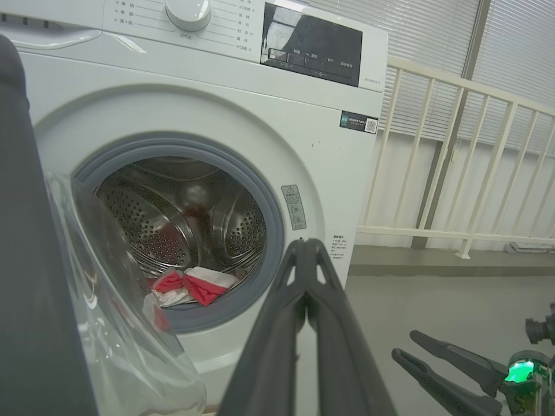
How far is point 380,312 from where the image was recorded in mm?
1164

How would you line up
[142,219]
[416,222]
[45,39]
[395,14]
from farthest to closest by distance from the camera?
[416,222]
[395,14]
[142,219]
[45,39]

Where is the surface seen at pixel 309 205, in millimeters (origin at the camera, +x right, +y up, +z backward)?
(55, 2, -482)

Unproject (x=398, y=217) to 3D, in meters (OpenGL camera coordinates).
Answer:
(0.734, -0.059, -1.634)

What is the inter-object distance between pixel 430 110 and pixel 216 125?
4.869 ft

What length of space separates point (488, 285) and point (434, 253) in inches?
14.01

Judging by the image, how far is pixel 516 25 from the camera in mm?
1425

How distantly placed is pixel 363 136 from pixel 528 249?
2.265 m

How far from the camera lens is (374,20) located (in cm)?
132.2

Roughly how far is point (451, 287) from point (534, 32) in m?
1.550

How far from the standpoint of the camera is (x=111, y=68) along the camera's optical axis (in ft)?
1.220

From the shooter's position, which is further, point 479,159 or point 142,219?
point 479,159

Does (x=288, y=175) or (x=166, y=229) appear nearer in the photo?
(x=288, y=175)

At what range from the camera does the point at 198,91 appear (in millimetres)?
393

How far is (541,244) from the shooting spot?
6.107 feet

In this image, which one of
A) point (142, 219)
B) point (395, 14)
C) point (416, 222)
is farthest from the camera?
point (416, 222)

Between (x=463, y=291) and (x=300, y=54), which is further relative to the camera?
(x=463, y=291)

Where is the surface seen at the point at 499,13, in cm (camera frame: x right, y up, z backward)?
(119.8, 106.3, -139.9)

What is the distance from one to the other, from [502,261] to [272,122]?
6.629 ft

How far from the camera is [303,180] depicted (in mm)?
465

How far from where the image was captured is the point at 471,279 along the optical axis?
156.5 centimetres

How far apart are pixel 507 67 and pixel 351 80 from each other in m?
1.692

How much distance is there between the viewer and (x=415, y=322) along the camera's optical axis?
1.118 meters
